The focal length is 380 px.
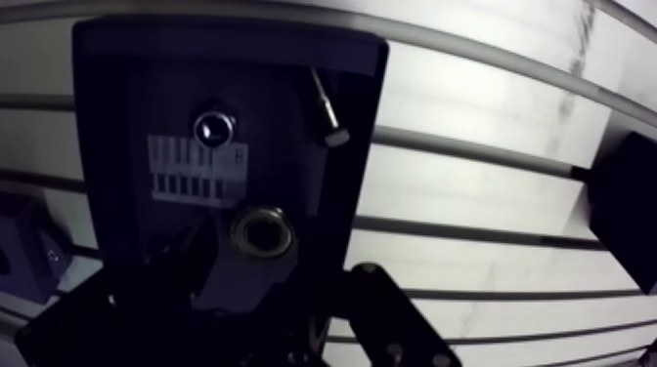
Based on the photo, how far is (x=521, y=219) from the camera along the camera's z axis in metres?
0.202

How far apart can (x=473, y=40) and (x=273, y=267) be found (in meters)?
0.157

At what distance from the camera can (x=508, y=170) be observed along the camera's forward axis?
0.612 ft

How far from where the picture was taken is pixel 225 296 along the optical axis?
8.53 inches

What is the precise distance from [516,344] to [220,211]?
0.852 feet

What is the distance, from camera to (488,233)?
0.214m

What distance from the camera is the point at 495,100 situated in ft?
0.545

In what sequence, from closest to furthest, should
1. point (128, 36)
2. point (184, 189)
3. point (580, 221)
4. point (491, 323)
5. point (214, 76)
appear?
point (128, 36)
point (214, 76)
point (184, 189)
point (580, 221)
point (491, 323)

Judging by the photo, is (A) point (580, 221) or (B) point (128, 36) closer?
(B) point (128, 36)

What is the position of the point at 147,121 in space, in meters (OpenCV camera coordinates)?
(-0.084, -0.034, 0.160)

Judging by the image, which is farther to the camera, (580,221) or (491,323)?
(491,323)

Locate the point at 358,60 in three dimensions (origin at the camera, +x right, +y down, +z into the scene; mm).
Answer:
(12, -49, 130)

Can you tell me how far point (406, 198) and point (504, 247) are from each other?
79 mm

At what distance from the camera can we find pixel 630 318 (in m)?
0.274

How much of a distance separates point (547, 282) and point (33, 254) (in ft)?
1.159

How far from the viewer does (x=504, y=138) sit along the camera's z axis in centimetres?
17.6

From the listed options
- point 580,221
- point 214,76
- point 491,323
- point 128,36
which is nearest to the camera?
point 128,36

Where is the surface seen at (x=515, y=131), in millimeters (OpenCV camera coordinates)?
(99, -32, 174)

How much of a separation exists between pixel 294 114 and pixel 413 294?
0.142 meters

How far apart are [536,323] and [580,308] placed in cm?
4.7

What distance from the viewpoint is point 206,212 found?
185 mm

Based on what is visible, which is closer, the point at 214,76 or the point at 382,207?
the point at 214,76

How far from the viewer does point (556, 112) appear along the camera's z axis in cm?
16.9
